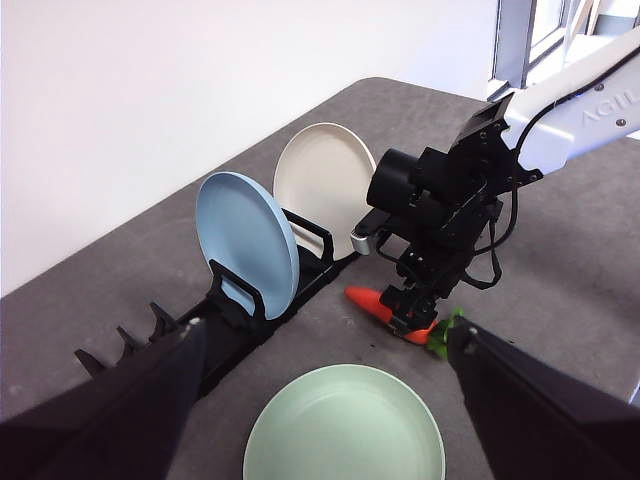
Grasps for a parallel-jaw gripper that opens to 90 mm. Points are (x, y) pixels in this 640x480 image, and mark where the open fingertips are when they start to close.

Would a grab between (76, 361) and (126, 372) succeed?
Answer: Yes

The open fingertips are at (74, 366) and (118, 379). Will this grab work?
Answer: Yes

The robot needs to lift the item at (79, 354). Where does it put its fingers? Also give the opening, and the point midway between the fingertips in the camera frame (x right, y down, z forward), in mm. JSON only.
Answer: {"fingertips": [[83, 381], [111, 360]], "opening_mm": 36, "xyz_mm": [-277, 157, 552]}

